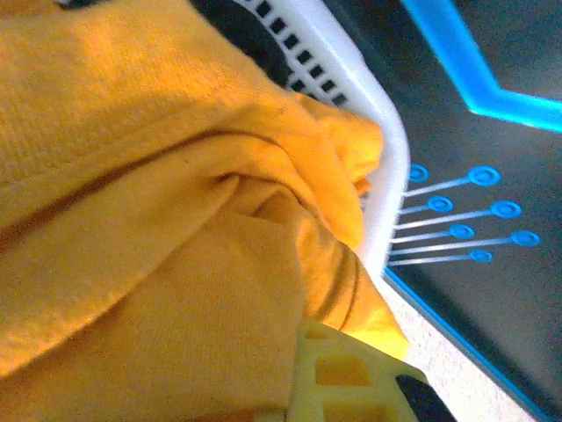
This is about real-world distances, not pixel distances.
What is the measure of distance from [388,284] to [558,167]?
19.0cm

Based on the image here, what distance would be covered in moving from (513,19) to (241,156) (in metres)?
0.144

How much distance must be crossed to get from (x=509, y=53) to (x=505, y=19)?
1.6cm

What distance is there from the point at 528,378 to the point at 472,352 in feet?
0.411

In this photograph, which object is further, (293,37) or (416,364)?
(416,364)

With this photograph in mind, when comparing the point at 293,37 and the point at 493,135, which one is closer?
the point at 293,37

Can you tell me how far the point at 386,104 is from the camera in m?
0.190

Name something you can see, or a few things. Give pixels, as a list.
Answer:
- white mesh basket (386,176)

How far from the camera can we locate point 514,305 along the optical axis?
338mm

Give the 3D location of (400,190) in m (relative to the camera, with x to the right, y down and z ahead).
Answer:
(0.068, -0.011, 0.193)

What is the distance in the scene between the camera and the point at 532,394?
527mm

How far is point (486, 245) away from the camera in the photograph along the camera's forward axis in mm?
278

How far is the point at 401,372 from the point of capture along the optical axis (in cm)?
6.3

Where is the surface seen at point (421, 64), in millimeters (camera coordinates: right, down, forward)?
(75, -77, 180)

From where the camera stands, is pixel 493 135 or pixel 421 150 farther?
pixel 421 150

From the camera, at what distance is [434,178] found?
24.1cm

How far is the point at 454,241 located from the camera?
29.0 centimetres

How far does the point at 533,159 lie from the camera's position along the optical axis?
7.88 inches
